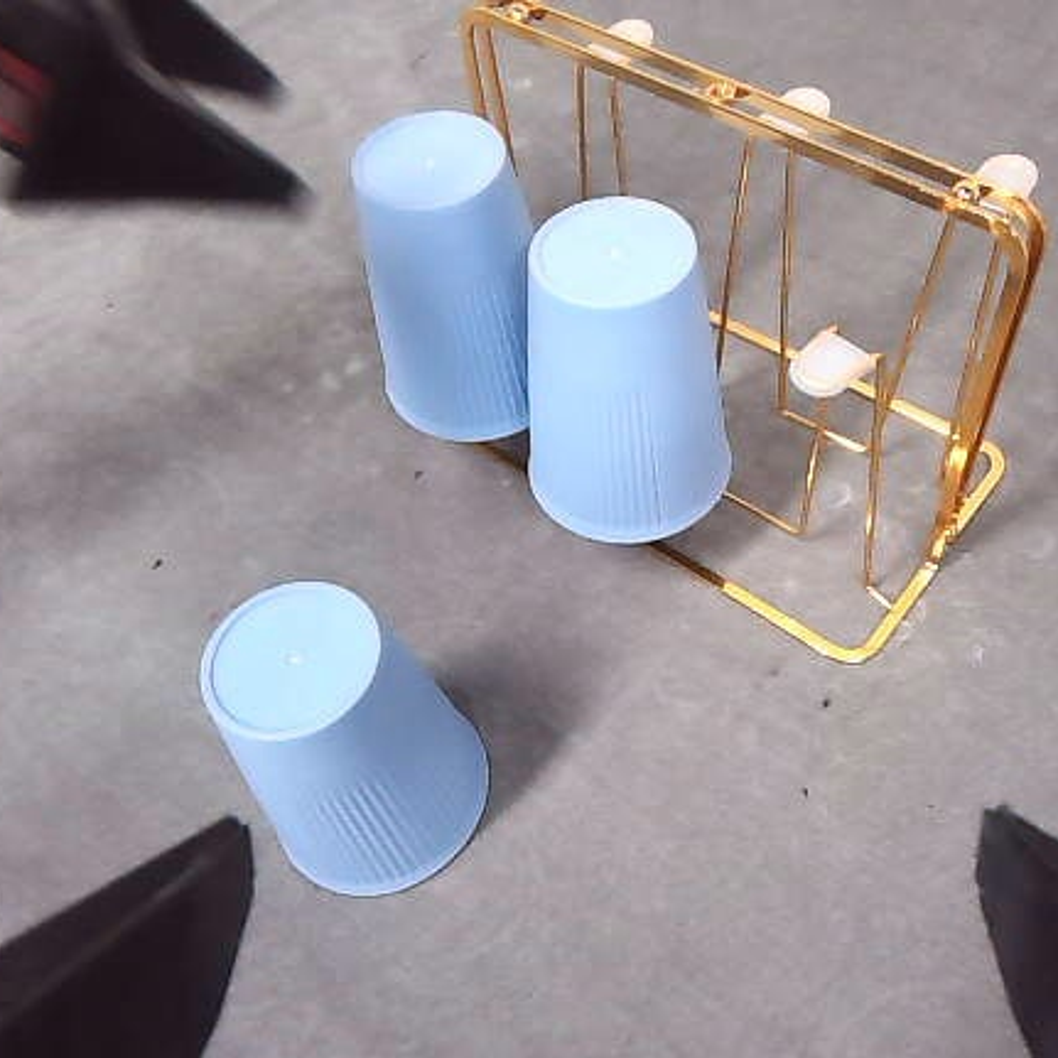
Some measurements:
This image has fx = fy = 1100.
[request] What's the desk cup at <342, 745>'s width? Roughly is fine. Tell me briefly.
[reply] roughly 67 millimetres
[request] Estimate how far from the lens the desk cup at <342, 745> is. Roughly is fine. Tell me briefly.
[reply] About 337 millimetres.
